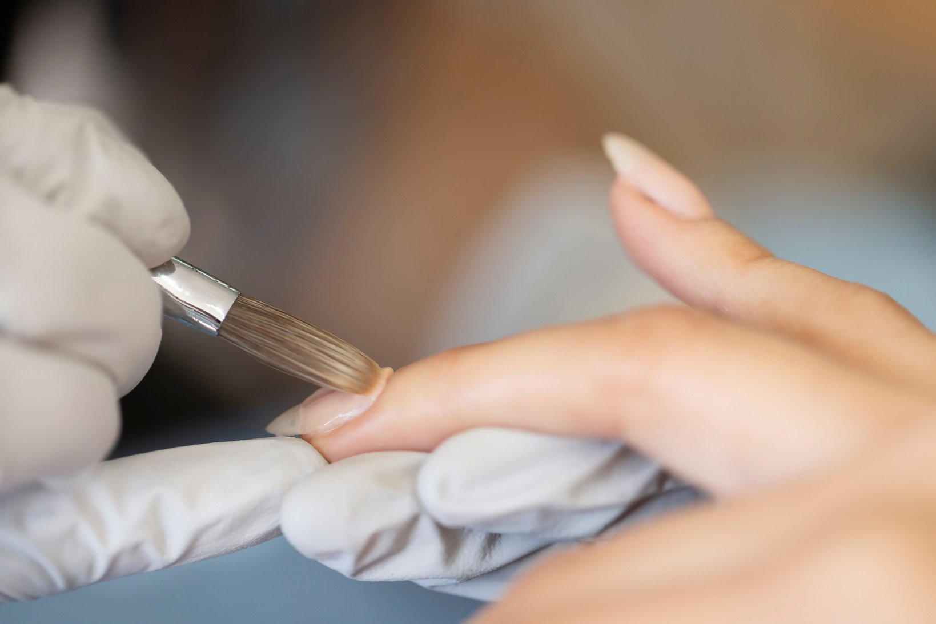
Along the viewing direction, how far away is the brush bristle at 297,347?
Close to 11.8 cm.
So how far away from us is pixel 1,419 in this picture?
Depth: 8.3 cm.
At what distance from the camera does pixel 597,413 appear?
The depth is 9.6 cm.
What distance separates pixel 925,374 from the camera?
Its depth is about 9.9 cm.
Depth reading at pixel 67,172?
9.9 cm, roughly.
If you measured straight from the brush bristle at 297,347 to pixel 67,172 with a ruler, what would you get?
About 3.5 cm, straight-line.
